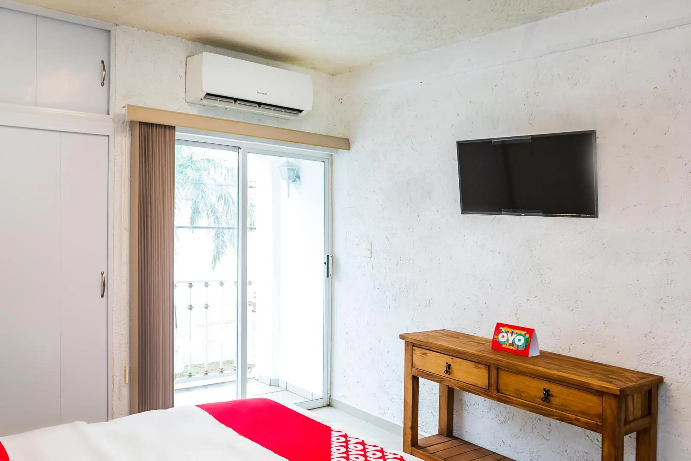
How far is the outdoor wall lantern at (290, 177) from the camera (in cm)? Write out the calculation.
Edges: (280, 165), (290, 195)
Physical size ≈ 24.9 cm
Size in pixels = √((290 - 280)² + (195 - 165)²) = 32 px
Focal length ≈ 550 px
Distance from the camera = focal length · physical size / size in pixels = 550 · 24.9 / 32 = 428.0 cm
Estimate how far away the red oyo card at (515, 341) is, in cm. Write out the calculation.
Edges: (492, 338), (538, 346)
Physical size ≈ 24.5 cm
Size in pixels = √((538 - 492)² + (346 - 338)²) = 47 px
Distance from the camera = focal length · physical size / size in pixels = 550 · 24.5 / 47 = 286.7 cm
